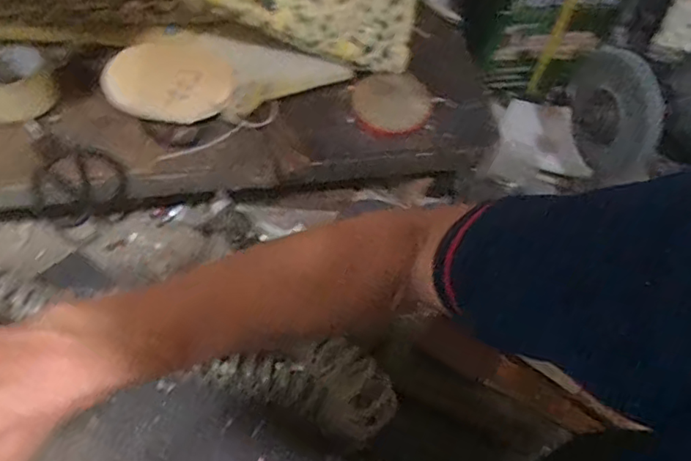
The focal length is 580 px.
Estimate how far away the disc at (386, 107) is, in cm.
75.1
